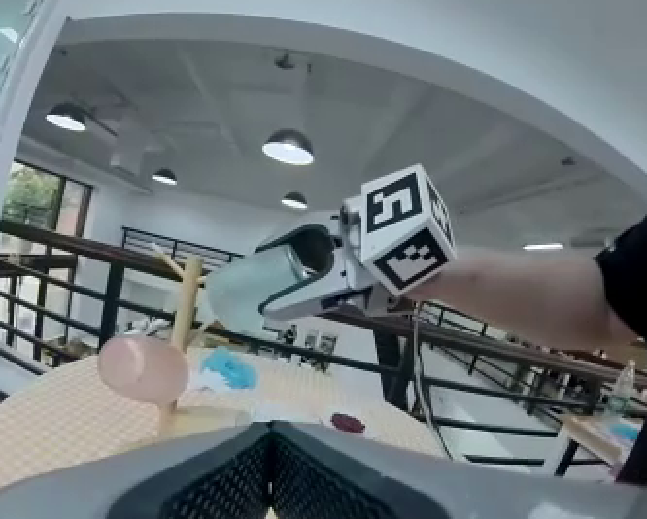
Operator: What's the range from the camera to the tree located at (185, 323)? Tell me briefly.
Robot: Estimated at 0.33 m.
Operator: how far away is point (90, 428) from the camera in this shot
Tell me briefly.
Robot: Approximately 0.36 m.
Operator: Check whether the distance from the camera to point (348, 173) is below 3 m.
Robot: no
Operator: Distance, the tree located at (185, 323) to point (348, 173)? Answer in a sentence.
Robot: It comes to 6.49 m.
